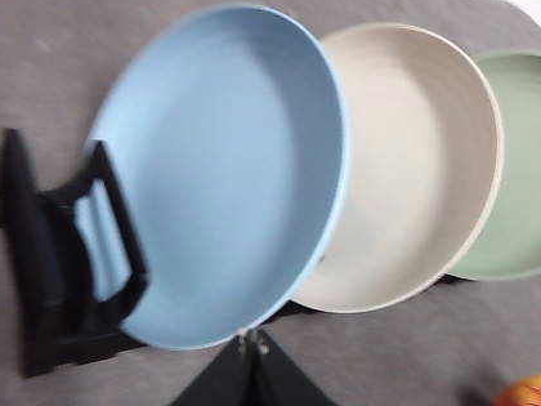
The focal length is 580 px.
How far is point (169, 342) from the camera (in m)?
0.333
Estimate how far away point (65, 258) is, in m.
0.372
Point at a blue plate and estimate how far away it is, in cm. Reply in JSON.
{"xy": [220, 124], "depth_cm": 36.7}
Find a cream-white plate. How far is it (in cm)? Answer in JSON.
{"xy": [420, 105], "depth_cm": 40.3}
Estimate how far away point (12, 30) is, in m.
0.515
